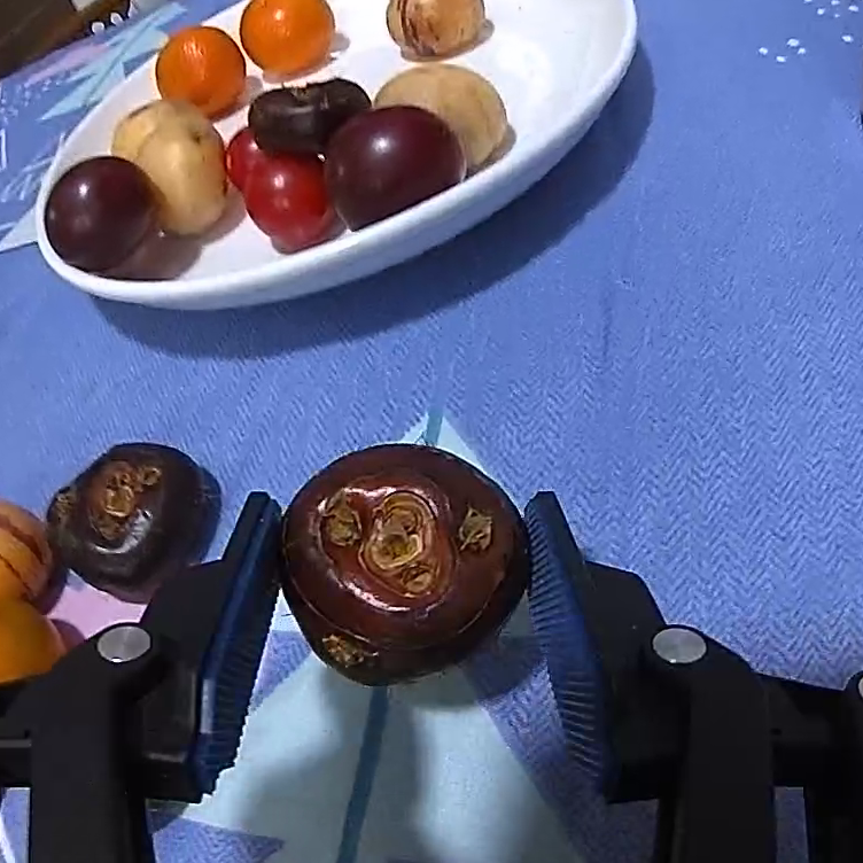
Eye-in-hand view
which direction does the orange at [200, 70] need to be dragged to reach the white oval dish at [557, 49], right or left?
A. left B. right
B
If the orange at [200, 70] marks the destination, how far should the dark round fruit at [390, 158] travel left/right, up/down and forward/back as the camera sees it?
A. 0.093 m to the left / 0.076 m down / 0.120 m forward B. 0.093 m to the right / 0.076 m down / 0.120 m forward C. 0.093 m to the left / 0.076 m up / 0.120 m forward D. 0.093 m to the right / 0.076 m up / 0.120 m forward
C
At a 0.02 m opening, is the dark round fruit at [390, 158] too wide for the gripper fingers?
A. Yes B. No
A
